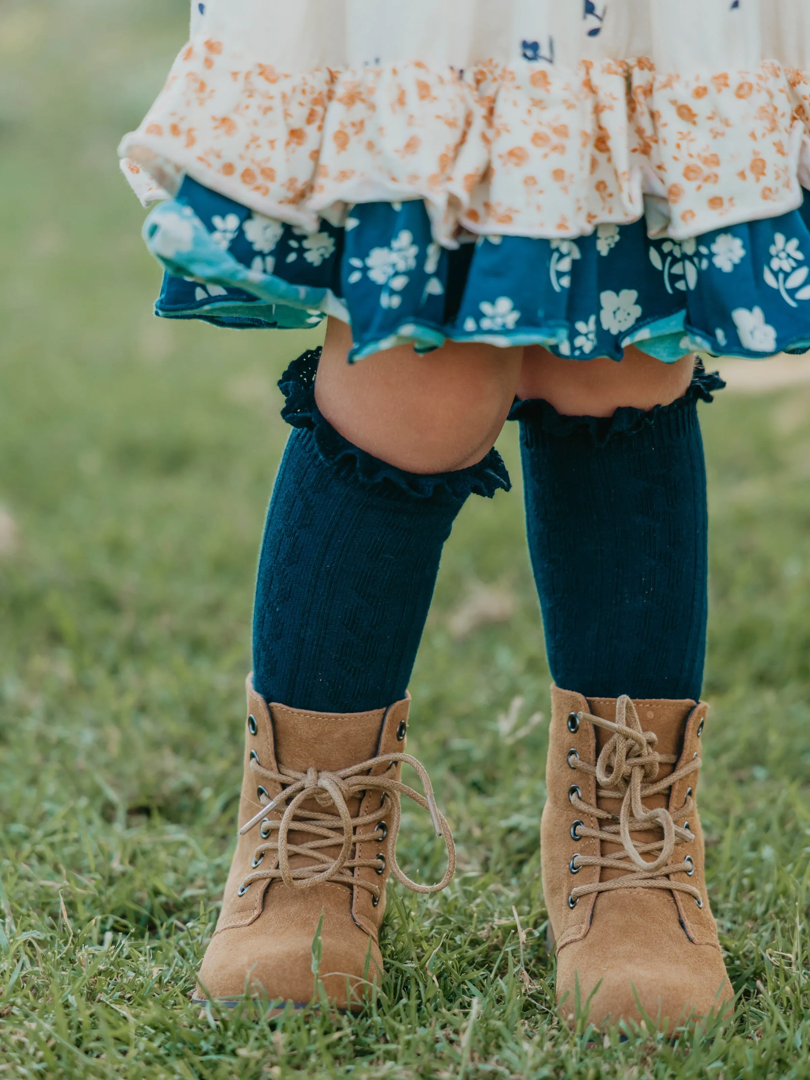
**Question:** Estimate, in the real 3D scene, the distance from the spot at <806, 315> to the tan suede ankle boot at <629, 862>. (Unit: centimeters)
**Answer:** 24.8cm

**Question:** How far apart are the lace bow at <340, 827> and the ruffled lace sock trim at <372, 465> in real space, point to point? (Unit: centimeters)
**Answer:** 15.9cm

**Question:** In this picture, how far from the camera is the lace bow at <340, 827>? (Unit: centimeters)
**Answer:** 71.9cm

**Question:** Give me the range from the camera to the tan suede ankle boot at <629, 862>. (Unit: centimeters)
**Answer:** 72.6cm

**Question:** So how far away from us is the ribbed knit sock at <347, 564> in this picture? (Unit: centimeters)
**Answer:** 69.7cm

**Question:** Find the depth of the ruffled lace sock trim at <372, 465>. (Unit: centimeters)
**Answer:** 68.0cm

**Question:** what is distance of the spot at <384, 488> to the camera
(Unit: centimeters)
**Answer:** 68.6cm

